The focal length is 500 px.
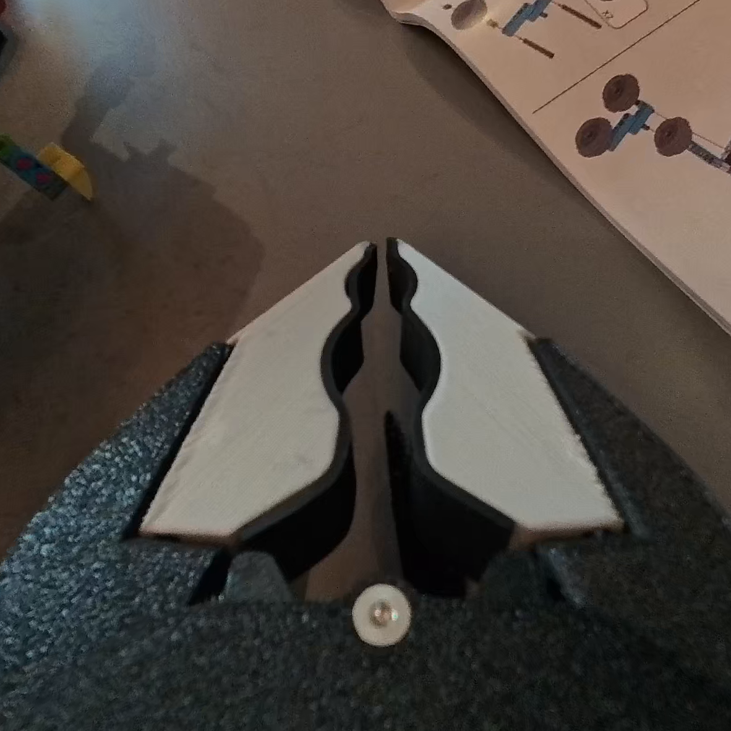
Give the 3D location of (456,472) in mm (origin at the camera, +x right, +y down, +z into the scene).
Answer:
(13, 14, 73)

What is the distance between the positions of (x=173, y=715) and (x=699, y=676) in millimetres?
49

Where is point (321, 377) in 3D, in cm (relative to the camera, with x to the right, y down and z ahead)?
(-0.7, 0.1, 8.8)

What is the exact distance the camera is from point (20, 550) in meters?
0.068

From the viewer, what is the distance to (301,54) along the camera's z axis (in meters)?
0.193

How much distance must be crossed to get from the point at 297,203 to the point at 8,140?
3.47 inches

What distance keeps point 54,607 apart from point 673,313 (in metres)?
0.168

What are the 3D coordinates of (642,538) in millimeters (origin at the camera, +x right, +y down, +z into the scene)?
(35, 21, 65)

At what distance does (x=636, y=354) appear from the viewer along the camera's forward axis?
153mm

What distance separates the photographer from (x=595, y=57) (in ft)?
0.543

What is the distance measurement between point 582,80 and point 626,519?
0.165m

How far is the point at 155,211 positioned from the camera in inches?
7.30

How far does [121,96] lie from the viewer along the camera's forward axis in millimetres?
199

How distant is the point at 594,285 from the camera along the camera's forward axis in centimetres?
15.9

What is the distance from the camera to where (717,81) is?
0.533 ft

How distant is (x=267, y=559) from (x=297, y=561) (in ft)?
0.045

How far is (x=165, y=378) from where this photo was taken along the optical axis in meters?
0.171
